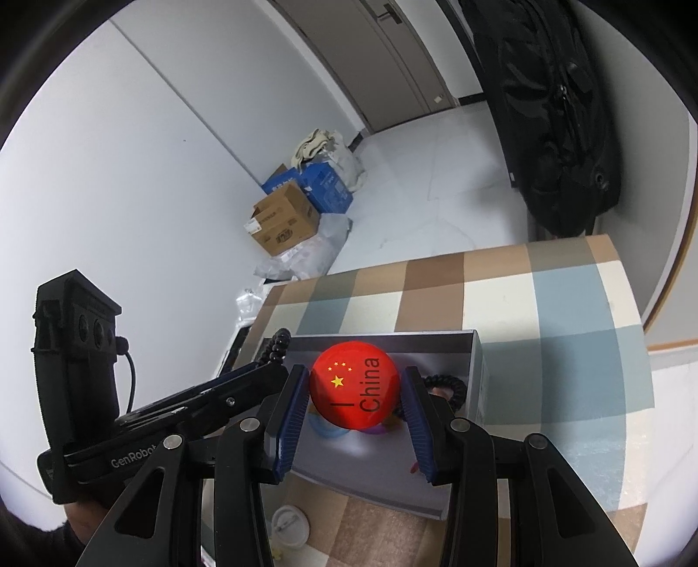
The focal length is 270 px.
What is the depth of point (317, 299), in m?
0.326
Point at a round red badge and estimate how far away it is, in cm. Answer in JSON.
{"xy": [354, 388], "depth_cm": 10.7}
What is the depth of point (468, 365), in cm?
15.8
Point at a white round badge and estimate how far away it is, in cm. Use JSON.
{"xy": [290, 526], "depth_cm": 16.1}
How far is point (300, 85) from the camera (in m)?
1.493
